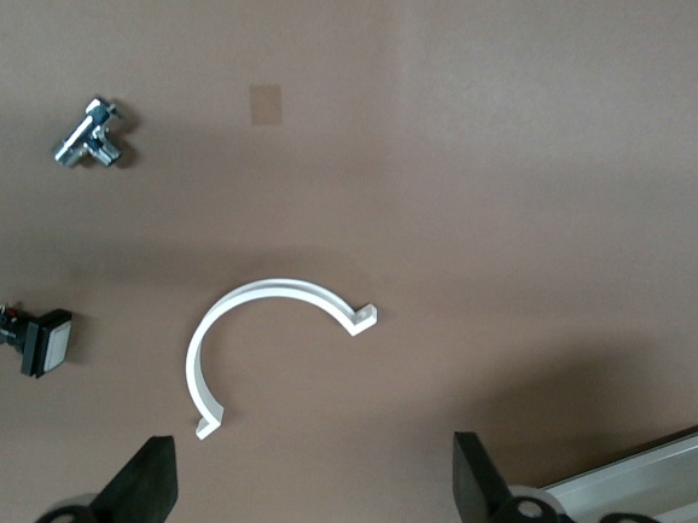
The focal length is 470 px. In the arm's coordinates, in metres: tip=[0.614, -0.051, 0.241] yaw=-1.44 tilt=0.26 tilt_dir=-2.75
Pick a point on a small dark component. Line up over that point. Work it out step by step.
Small dark component: at (38, 338)
Where the gripper would land: (313, 243)
Gap right in the picture ~ -0.222 m
Gap up in the picture ~ -0.060 m
Picture right, in the arm's axes = (cos(yaw), sin(yaw)) = (cos(-1.44), sin(-1.44)) = (0.130, -0.991)
Picture up, in the arm's axes = (-sin(yaw), cos(yaw)) = (0.991, 0.130)
Move = gap right * picture right + gap up * picture up = -0.222 * (0.130, -0.991) + (-0.060) * (0.991, 0.130) = (-0.088, 0.212) m
Goal = tip + move = (0.614, -0.051) + (-0.088, 0.212) = (0.526, 0.161) m
Length of the move = sqrt((-0.088)**2 + 0.212**2) = 0.230 m
Lined up to begin with (within 0.02 m)? 0.230 >= 0.02, so no
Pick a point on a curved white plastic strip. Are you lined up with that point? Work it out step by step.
Curved white plastic strip: at (307, 291)
Where the gripper would land: (313, 243)
Gap right in the picture ~ -0.006 m
Gap up in the picture ~ -0.039 m
Picture right, in the arm's axes = (cos(yaw), sin(yaw)) = (cos(-1.44), sin(-1.44)) = (0.130, -0.991)
Picture up, in the arm's axes = (-sin(yaw), cos(yaw)) = (0.991, 0.130)
Move = gap right * picture right + gap up * picture up = -0.006 * (0.130, -0.991) + (-0.039) * (0.991, 0.130) = (-0.039, 0.001) m
Goal = tip + move = (0.614, -0.051) + (-0.039, 0.001) = (0.575, -0.050) m
Length of the move = sqrt((-0.039)**2 + 0.001**2) = 0.039 m
Lined up (within 0.02 m)? 0.039 >= 0.02, so no
